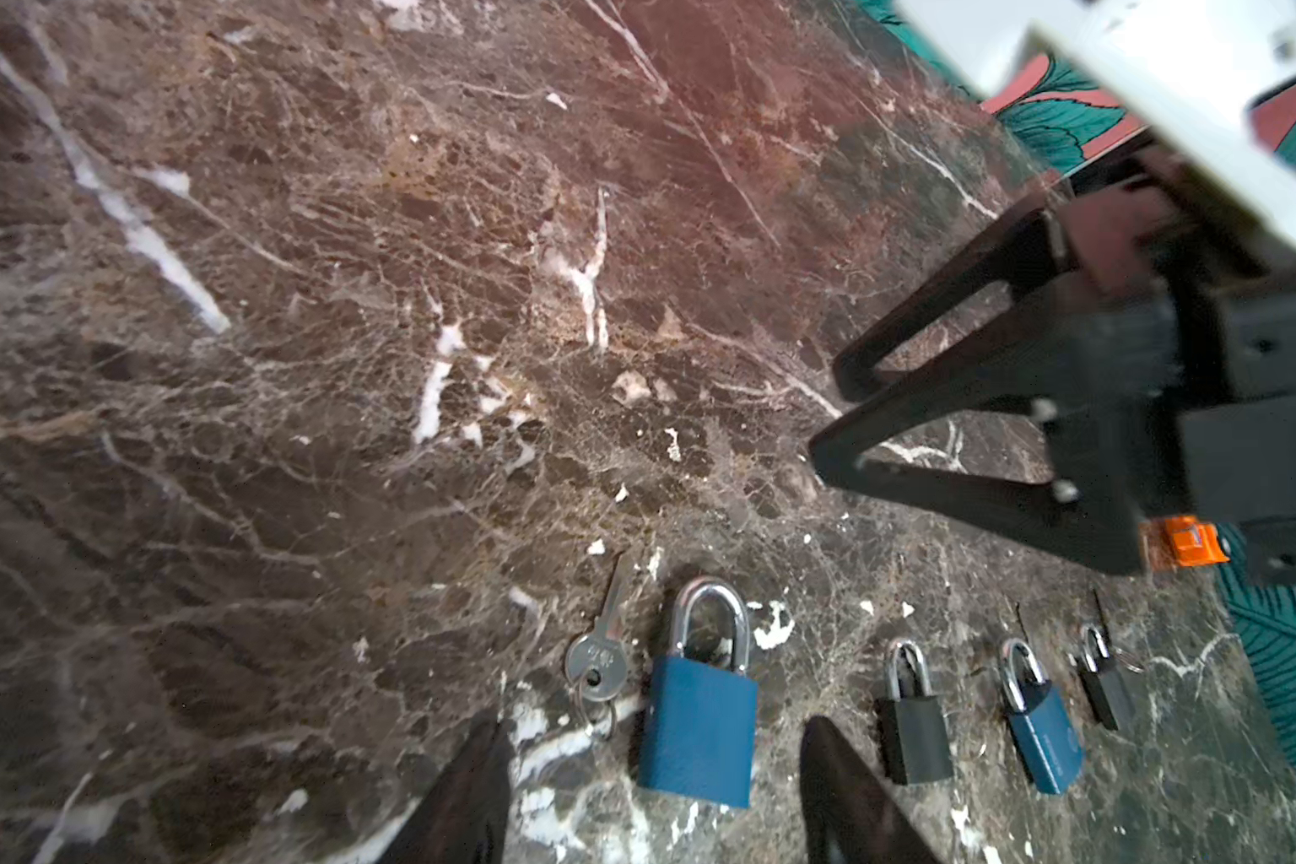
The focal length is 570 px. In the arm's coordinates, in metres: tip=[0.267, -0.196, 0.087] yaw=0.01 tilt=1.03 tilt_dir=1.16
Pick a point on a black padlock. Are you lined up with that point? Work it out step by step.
Black padlock: at (915, 725)
Spot straight below the gripper: (486, 736)
Gap right in the image ≈ 0.169 m
Gap up in the image ≈ -0.002 m
Image right, in the arm's axes = (cos(yaw), sin(yaw)) = (cos(0.01), sin(0.01)) = (1.000, 0.010)
Image up, in the arm's axes = (-sin(yaw), cos(yaw)) = (-0.010, 1.000)
Move = gap right × image right + gap up × image up = 0.169 × (1.000, 0.010) + (-0.002) × (-0.010, 1.000) = (0.169, 0.000) m
New position = tip + move = (0.267, -0.196) + (0.169, 0.000) = (0.436, -0.196) m
Distance to move = √(0.169² + 0.000²) = 0.169 m
Lined up (within 0.02 m)? 0.169 ≥ 0.02, so no
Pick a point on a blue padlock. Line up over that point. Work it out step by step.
Blue padlock: at (698, 733)
Spot straight below the gripper: (486, 736)
Gap right in the image ≈ 0.059 m
Gap up in the image ≈ -0.001 m
Image right, in the arm's axes = (cos(yaw), sin(yaw)) = (cos(0.01), sin(0.01)) = (1.000, 0.010)
Image up, in the arm's axes = (-sin(yaw), cos(yaw)) = (-0.010, 1.000)
Move = gap right × image right + gap up × image up = 0.059 × (1.000, 0.010) + (-0.001) × (-0.010, 1.000) = (0.059, 0.000) m
New position = tip + move = (0.267, -0.196) + (0.059, 0.000) = (0.326, -0.196) m
Distance to move = √(0.059² + 0.000²) = 0.059 m
Lined up before moving (within 0.02 m)? 0.059 ≥ 0.02, so no
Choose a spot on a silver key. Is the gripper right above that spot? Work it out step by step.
Silver key: at (601, 645)
Spot straight below the gripper: (486, 736)
Gap right in the image ≈ 0.032 m
Gap up in the image ≈ 0.023 m
Image right, in the arm's axes = (cos(yaw), sin(yaw)) = (cos(0.01), sin(0.01)) = (1.000, 0.010)
Image up, in the arm's axes = (-sin(yaw), cos(yaw)) = (-0.010, 1.000)
Move = gap right × image right + gap up × image up = 0.032 × (1.000, 0.010) + 0.023 × (-0.010, 1.000) = (0.032, 0.023) m
New position = tip + move = (0.267, -0.196) + (0.032, 0.023) = (0.299, -0.173) m
Distance to move = √(0.032² + 0.023²) = 0.039 m
Lined up (within 0.02 m)? 0.039 ≥ 0.02, so no
